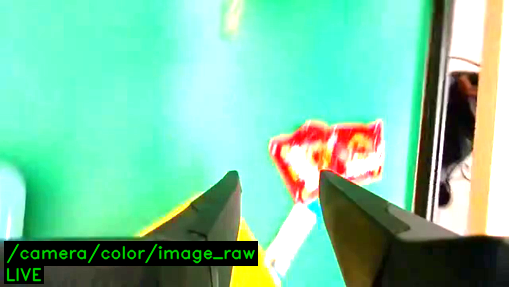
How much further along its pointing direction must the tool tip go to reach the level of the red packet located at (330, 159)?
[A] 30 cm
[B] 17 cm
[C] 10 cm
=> [B] 17 cm
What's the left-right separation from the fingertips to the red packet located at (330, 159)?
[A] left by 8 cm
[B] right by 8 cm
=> [B] right by 8 cm
